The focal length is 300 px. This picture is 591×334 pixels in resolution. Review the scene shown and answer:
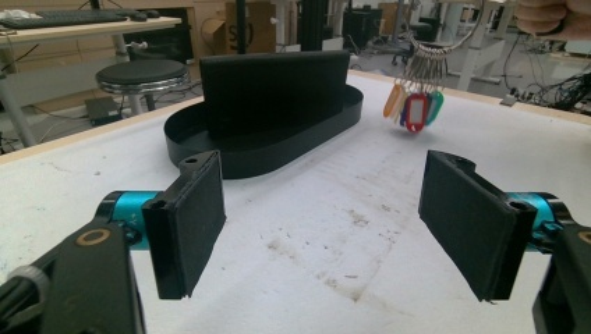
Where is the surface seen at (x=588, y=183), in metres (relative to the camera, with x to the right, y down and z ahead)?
(0.299, 0.016, 0.306)

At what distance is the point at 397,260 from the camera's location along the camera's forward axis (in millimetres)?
217

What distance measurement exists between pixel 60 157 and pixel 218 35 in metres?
2.565

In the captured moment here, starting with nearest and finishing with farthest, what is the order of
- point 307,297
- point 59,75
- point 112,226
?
point 112,226
point 307,297
point 59,75

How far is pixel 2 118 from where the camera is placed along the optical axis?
1.712 metres

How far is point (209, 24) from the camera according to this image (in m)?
2.608

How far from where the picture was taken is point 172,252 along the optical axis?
72 mm

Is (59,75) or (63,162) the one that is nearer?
(63,162)

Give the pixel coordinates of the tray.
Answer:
(257, 148)

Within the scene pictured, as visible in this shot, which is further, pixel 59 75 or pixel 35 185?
pixel 59 75

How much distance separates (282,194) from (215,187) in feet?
0.614

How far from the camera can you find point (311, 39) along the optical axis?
5.582 feet

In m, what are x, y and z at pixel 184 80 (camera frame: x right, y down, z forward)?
(-0.421, -0.331, 1.145)

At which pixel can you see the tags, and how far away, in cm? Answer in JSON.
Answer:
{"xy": [414, 106], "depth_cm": 37.4}

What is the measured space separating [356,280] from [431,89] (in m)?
0.271

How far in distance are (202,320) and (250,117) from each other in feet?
0.829

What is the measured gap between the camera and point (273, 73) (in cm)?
35.8

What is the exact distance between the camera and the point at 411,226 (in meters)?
0.248

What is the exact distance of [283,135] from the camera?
38.8 cm
